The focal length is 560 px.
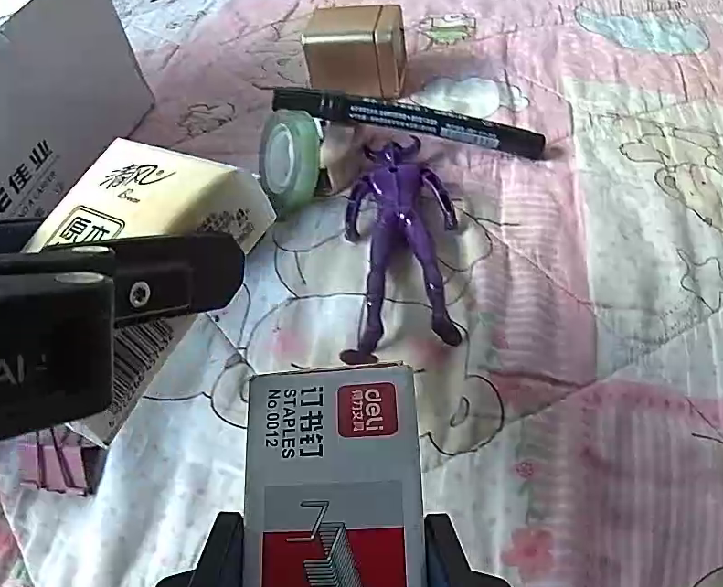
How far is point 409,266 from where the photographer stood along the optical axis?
0.767ft

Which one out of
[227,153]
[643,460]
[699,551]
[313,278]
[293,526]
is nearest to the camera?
[293,526]

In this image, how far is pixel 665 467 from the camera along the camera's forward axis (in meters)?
0.166

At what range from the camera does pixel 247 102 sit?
343 millimetres

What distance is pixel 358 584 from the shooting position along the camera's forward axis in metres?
0.099

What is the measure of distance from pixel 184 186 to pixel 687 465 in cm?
18.0

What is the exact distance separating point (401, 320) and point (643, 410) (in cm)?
9.8

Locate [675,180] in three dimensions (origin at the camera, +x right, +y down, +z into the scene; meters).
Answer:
(0.159, -0.063, 0.252)

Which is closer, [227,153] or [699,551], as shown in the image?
[699,551]

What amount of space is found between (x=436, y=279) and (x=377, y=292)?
24 mm

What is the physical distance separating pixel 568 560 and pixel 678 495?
0.047m

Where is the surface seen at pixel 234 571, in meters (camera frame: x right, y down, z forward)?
(-0.024, 0.053, 0.096)

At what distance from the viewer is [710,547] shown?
146mm

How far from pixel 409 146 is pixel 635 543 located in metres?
0.199

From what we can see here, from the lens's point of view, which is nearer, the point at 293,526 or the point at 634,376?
the point at 293,526

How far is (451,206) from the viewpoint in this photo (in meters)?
0.243

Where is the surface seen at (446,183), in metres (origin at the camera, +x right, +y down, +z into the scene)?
(0.041, -0.053, 0.265)

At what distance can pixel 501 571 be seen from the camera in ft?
0.503

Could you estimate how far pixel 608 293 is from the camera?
0.702 feet

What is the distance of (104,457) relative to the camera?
197 mm

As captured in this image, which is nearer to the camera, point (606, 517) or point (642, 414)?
point (606, 517)

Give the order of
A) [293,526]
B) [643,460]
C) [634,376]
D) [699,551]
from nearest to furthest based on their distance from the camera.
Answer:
[293,526]
[699,551]
[643,460]
[634,376]

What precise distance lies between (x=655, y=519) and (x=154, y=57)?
1.529 ft
